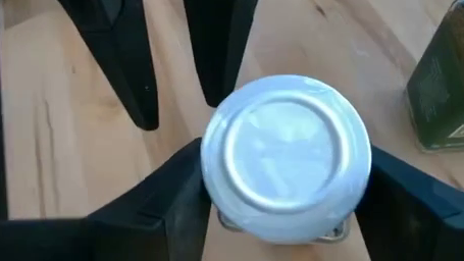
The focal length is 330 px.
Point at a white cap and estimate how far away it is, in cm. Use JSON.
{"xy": [287, 153], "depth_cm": 8.3}
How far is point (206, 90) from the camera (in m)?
0.129
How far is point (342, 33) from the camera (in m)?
0.222
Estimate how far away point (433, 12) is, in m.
0.215
